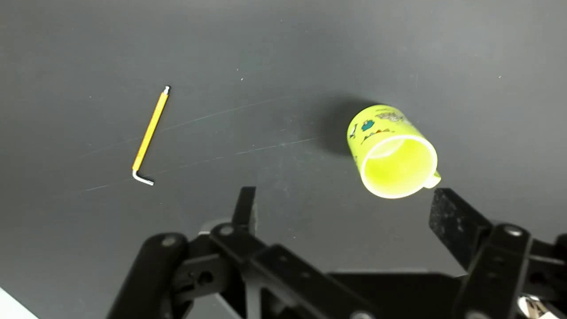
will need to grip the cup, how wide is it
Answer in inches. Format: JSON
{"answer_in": 3.1}
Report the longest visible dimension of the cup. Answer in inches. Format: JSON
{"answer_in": 4.8}
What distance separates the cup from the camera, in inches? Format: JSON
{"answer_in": 17.8}
